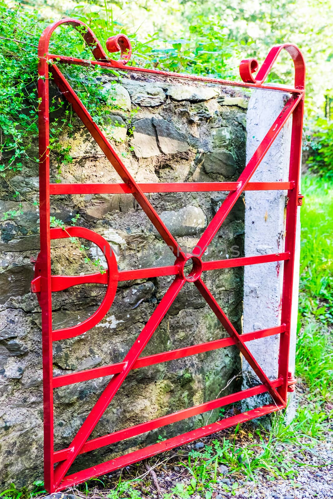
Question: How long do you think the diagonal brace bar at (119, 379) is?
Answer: 0.69 m

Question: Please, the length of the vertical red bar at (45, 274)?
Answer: 1.17 m

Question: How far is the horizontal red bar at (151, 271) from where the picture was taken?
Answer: 1.53 m

